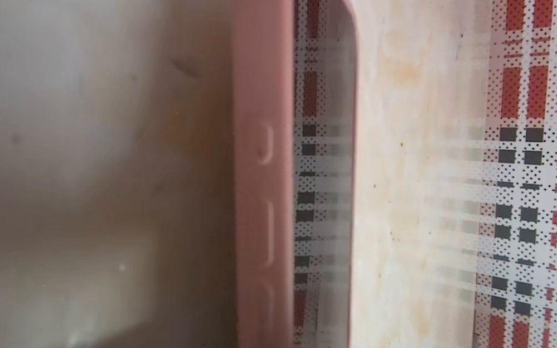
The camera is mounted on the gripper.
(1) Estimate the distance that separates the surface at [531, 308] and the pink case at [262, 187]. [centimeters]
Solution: about 64.2 centimeters
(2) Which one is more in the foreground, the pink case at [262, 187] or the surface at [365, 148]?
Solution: the pink case at [262, 187]
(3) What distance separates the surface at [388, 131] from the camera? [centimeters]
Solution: about 18.5 centimeters
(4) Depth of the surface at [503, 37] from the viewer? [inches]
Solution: about 19.7 inches
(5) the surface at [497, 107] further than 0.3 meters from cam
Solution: yep
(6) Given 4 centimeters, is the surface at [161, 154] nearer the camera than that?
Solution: nope
